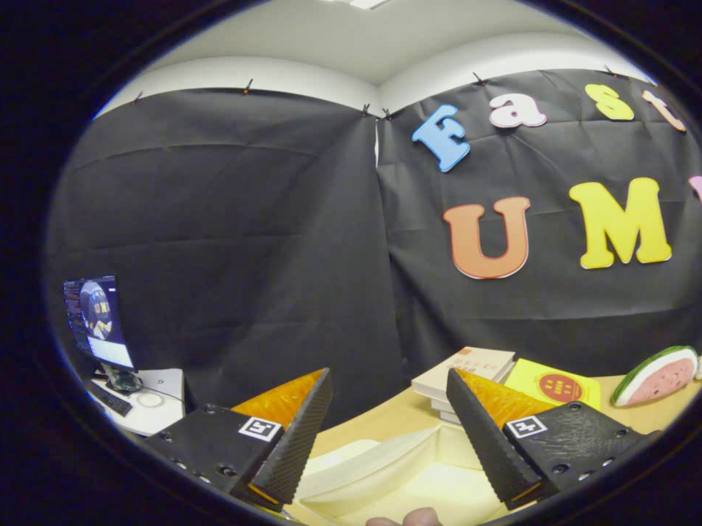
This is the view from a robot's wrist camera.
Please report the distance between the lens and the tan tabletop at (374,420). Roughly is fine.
48 cm
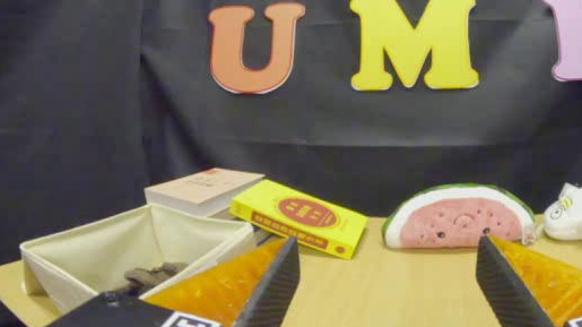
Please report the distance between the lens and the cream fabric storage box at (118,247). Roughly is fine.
52 cm
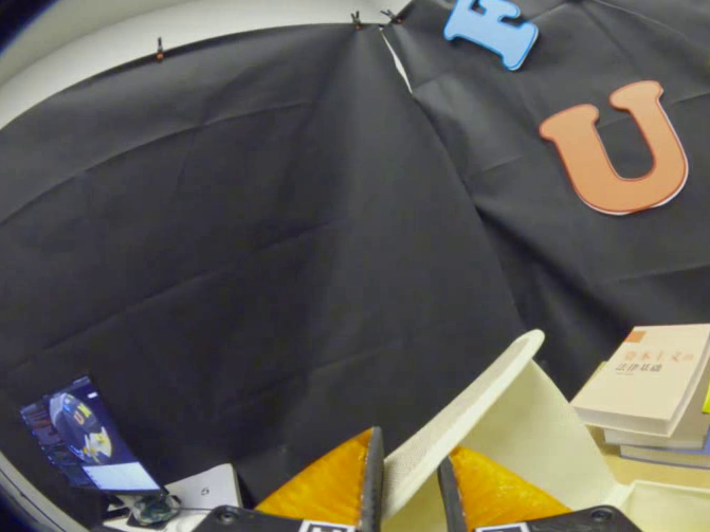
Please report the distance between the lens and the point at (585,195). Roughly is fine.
65 cm
